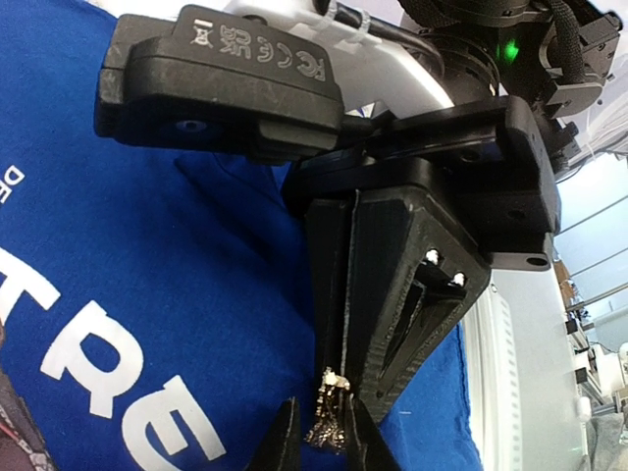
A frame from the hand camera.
The approach-axis offset between the TCP and the T-shirt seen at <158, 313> is 18 mm.
The horizontal offset in the image from the tool tip to the white lettering seen at <105, 385> is 65 mm left.
The left/right gap between the gripper fingers and the T-shirt measures 55 mm left.
